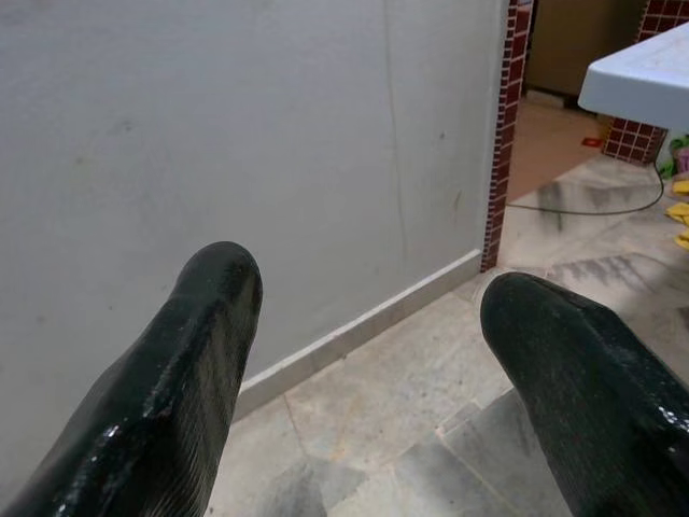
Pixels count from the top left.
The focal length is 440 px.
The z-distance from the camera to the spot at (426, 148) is 0.984 m.
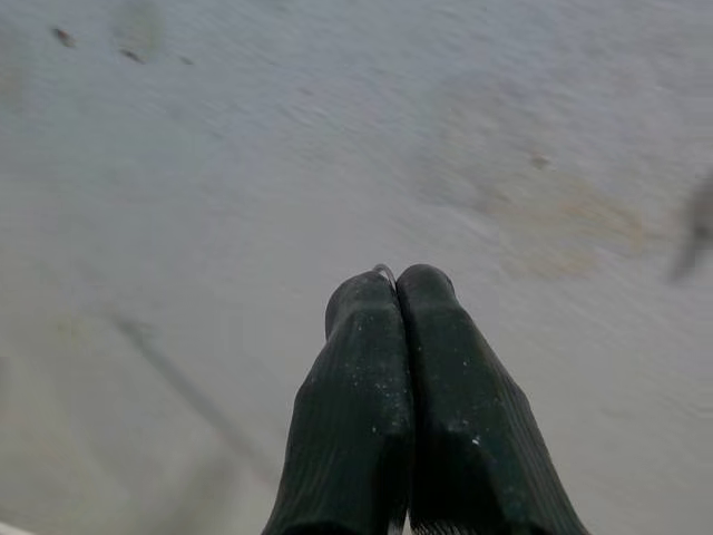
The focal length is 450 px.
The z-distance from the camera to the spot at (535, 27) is 0.166 m.
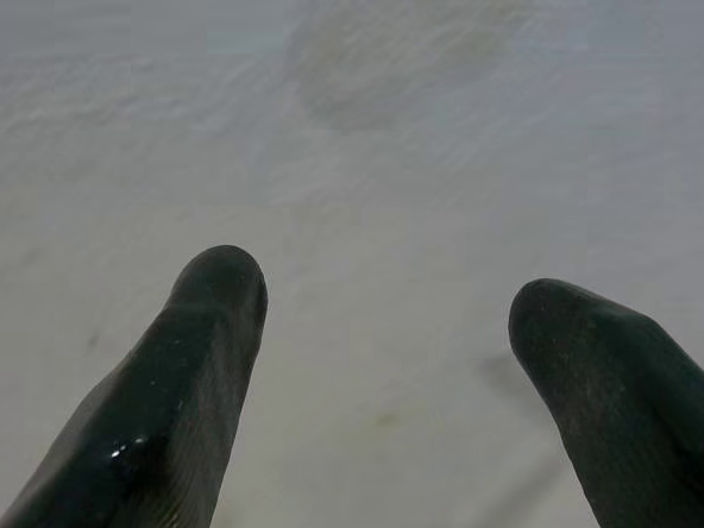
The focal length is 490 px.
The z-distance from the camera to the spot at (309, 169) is 0.174 m.
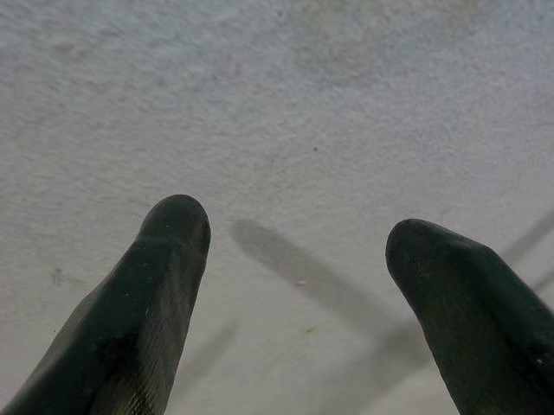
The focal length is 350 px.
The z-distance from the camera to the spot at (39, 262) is 0.124 m.
